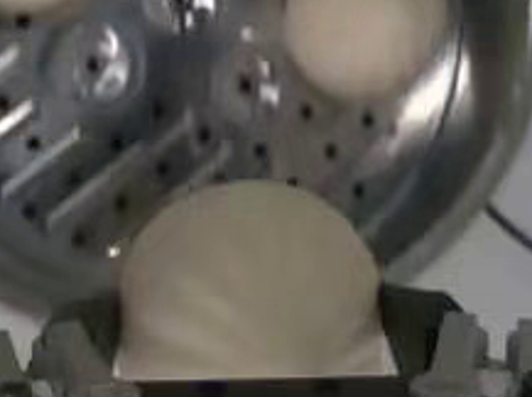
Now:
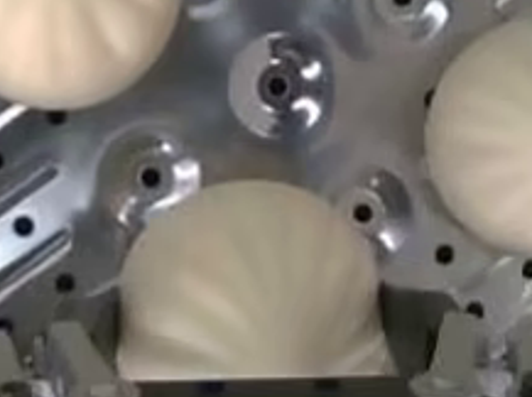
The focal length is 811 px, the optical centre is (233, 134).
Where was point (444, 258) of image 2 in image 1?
[307, 113]
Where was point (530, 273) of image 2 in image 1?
[368, 119]
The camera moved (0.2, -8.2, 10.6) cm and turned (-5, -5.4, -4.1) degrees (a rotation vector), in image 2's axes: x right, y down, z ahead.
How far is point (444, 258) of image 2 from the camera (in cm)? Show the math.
In image 1: (307, 113)
Lens distortion: small
Corrected for the turn = (307, 113) rotated by (5, 5.4, 4.1) degrees = (390, 49)
Disparity in y = 49 − 258 = -209 px
Pixels from centre = 49 − 134 = -85 px
Depth = (focal length × move down − pixels from centre × move ahead) ÷ disparity = (811 × (-8.2) − (-85) × 10.6) ÷ (-209) = (-6650.2 − (-901)) ÷ (-209) = -5749.2 ÷ (-209) = 27.5 cm
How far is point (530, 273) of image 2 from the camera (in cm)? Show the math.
In image 1: (368, 119)
Lens distortion: small
Corrected for the turn = (368, 119) rotated by (5, 5.4, 4.1) degrees = (452, 60)
Disparity in y = 60 − 273 = -213 px
Pixels from centre = 60 − 134 = -74 px
Depth = (focal length × move down − pixels from centre × move ahead) ÷ disparity = (811 × (-8.2) − (-74) × 10.6) ÷ (-213) = (-6650.2 − (-784.4)) ÷ (-213) = -5865.8 ÷ (-213) = 27.5 cm
